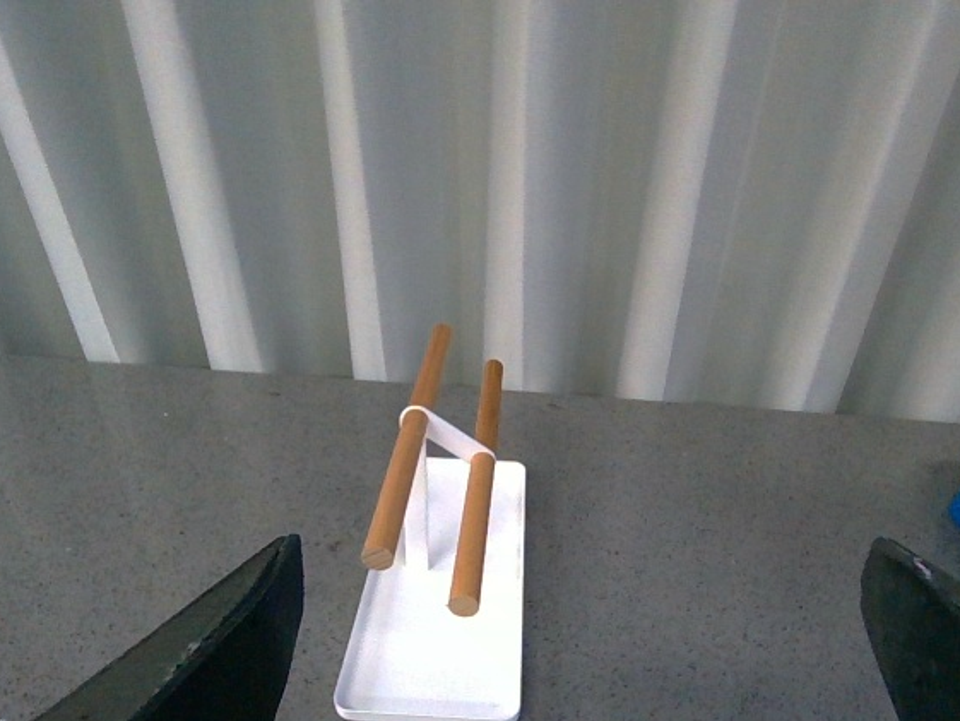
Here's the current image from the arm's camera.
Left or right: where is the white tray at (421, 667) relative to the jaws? Left.
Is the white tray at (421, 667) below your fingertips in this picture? Yes.
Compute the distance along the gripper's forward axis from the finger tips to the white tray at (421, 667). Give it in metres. 0.207 m.
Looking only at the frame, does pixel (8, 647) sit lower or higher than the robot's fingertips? Lower.
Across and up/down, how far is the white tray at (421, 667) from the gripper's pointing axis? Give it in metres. Left by 0.065 m; down by 0.267 m.
